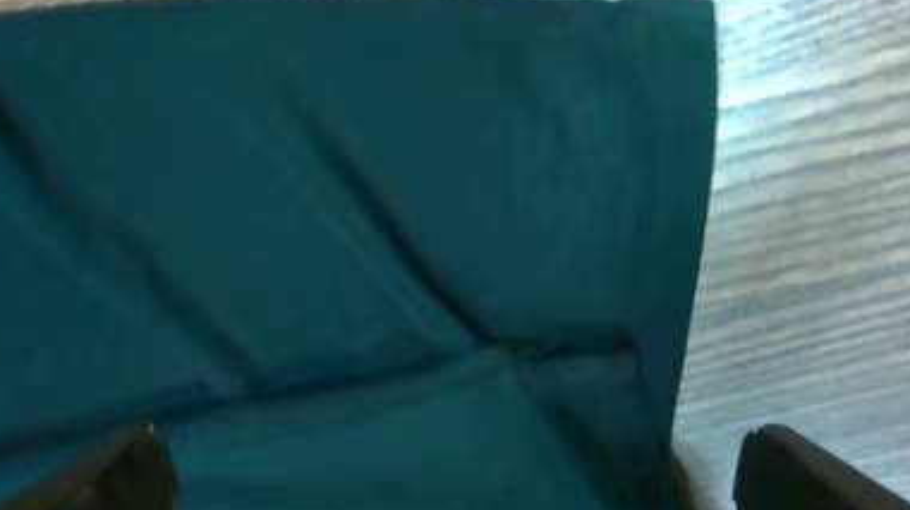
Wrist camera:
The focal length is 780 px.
Prompt: Lateral offset, tool tip to the fabric at (293, 223) (centimetres)? Round it.
Response: 7 centimeters to the left

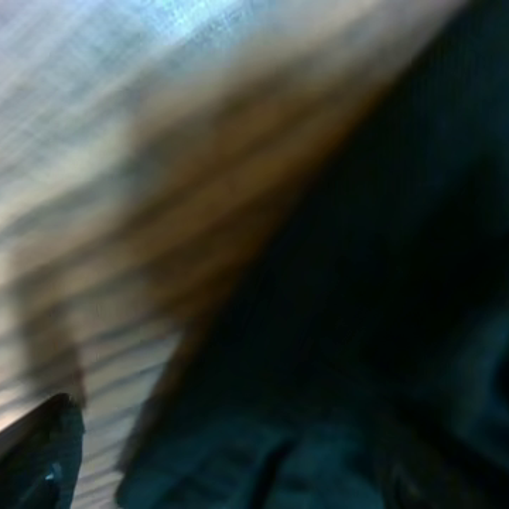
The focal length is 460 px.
Prompt: Lateral offset, tool tip to the black garment at (436, 368) (centimetres)? Round it.
Response: 4 centimeters to the right

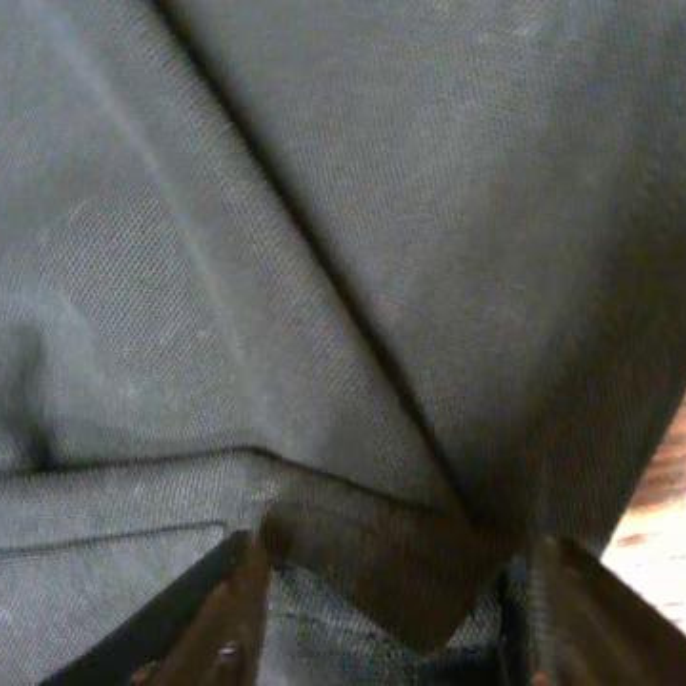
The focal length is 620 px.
Prompt: Lateral offset, tool tip to the fabric at (282, 263) (centimetres)? Round it.
Response: 2 centimeters to the left

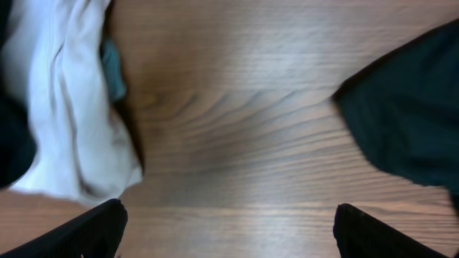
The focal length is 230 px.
Prompt: Lateral offset, tool tip to the fabric at (84, 168) (centimetres)? Round it.
Response: 13 centimeters to the left

